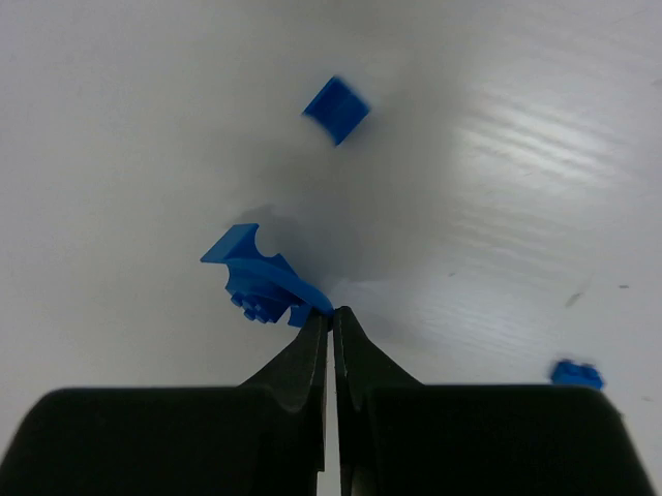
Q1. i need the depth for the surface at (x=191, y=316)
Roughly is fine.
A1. The depth is 18 cm.

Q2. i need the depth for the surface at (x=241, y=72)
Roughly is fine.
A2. The depth is 14 cm.

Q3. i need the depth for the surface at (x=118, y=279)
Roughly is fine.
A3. The depth is 18 cm.

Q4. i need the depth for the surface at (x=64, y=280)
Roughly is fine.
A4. The depth is 19 cm.

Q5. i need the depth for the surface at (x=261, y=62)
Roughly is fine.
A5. The depth is 14 cm.

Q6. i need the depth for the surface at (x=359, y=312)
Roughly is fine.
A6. The depth is 17 cm.

